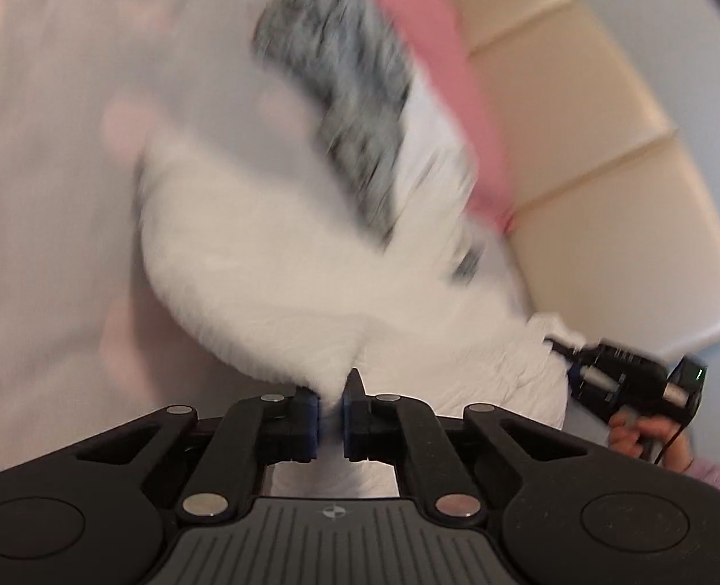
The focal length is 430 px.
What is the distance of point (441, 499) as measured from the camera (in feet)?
0.206

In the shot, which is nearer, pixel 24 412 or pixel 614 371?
pixel 24 412

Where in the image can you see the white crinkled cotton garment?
(273,261)

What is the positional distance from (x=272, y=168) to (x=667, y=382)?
44.0 centimetres

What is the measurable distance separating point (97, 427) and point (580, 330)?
0.974 metres

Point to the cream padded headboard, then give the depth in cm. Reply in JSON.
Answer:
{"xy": [591, 123], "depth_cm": 88.9}

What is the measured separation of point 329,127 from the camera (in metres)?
0.452

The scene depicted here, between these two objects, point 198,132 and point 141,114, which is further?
point 198,132

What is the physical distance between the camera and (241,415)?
9.4 centimetres

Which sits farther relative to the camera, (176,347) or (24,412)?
(176,347)

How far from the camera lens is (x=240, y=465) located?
7.2 cm

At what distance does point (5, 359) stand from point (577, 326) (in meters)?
1.017

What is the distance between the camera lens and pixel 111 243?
0.212 meters

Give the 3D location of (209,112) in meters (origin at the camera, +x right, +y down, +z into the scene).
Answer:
(-0.125, -0.151, 0.323)

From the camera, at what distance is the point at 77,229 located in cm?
19.5

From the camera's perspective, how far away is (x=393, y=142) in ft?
1.571

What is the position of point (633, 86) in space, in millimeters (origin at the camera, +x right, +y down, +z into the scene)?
(687, -495, 818)

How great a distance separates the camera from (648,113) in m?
0.804

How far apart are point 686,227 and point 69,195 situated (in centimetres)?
107.7

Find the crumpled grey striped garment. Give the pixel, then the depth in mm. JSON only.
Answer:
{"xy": [348, 88], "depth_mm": 483}
